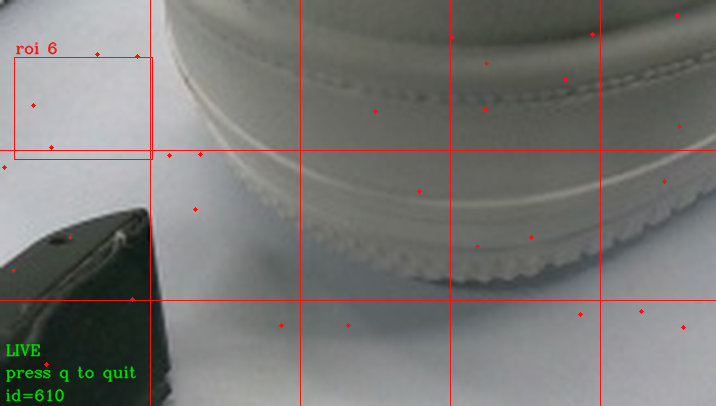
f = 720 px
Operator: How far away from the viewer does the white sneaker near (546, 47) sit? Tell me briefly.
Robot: Around 70mm.
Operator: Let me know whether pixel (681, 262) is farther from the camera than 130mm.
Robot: No
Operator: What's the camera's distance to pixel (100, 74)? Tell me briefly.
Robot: Estimated at 141mm.
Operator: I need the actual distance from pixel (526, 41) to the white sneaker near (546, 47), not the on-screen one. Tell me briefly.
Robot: roughly 2mm
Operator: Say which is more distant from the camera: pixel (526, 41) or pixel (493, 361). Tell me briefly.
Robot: Looks like pixel (493, 361).
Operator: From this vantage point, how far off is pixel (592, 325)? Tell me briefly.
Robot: It's 101mm away.
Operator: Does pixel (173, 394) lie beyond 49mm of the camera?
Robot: Yes
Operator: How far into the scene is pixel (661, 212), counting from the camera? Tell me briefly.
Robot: The depth is 100mm.
